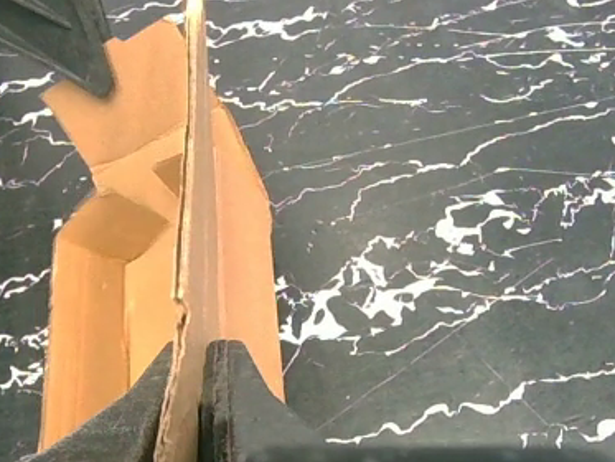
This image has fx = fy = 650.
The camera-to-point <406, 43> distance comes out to 423 millimetres.
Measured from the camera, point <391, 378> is 307 millimetres away.
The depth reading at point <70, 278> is 320 millimetres.
